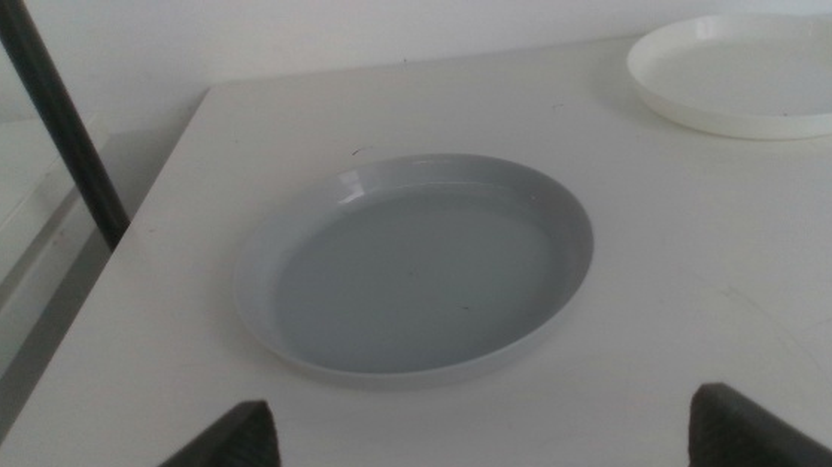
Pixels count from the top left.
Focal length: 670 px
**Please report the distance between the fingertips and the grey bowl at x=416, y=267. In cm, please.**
26.3 centimeters

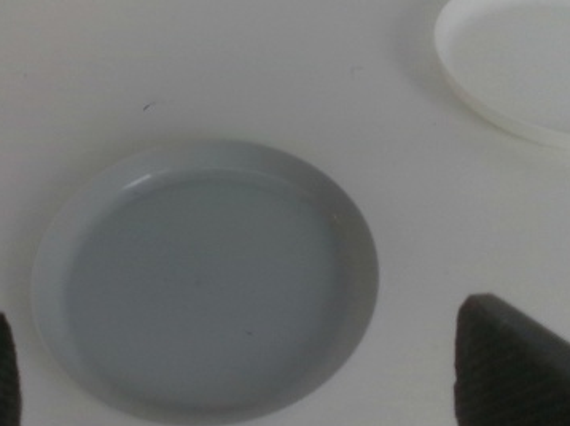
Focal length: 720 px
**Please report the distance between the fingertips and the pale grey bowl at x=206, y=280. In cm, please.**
29.3 centimeters

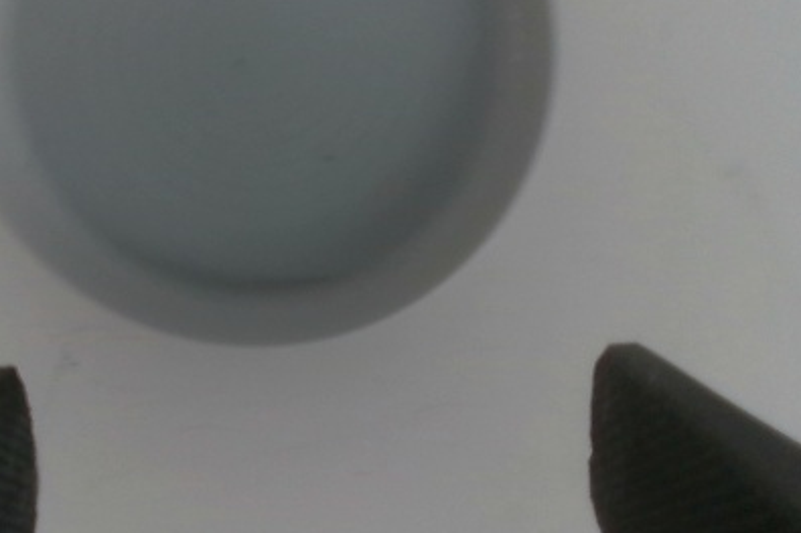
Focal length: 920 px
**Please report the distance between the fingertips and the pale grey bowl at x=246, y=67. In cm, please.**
19.5 centimeters

